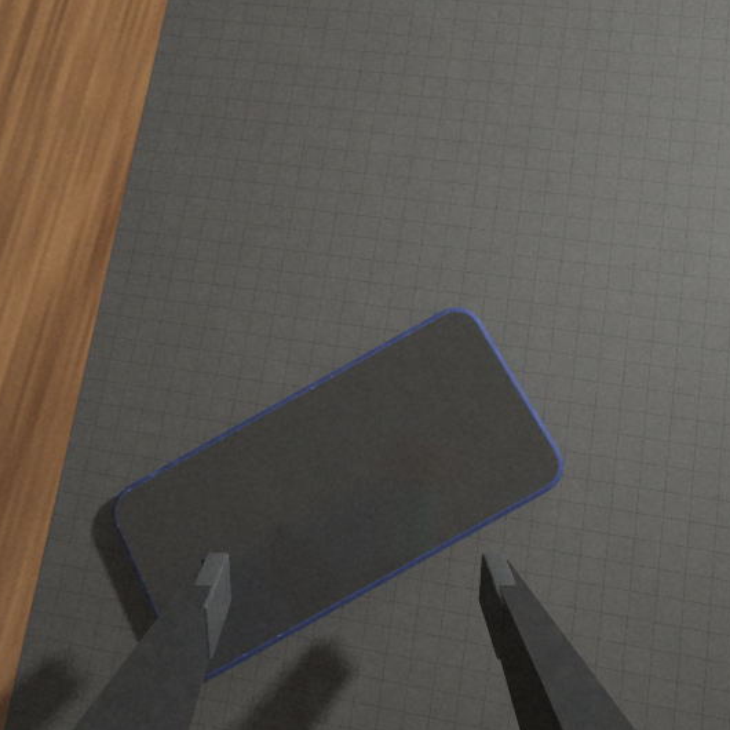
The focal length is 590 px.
Relative to the camera, the point at (544, 550) sits at a depth of 19.0 centimetres.
Measured from the camera, the phone seen at (343, 484) is 19.1 centimetres away.
The estimated depth of the point at (230, 183) from the camera is 22.0 centimetres.
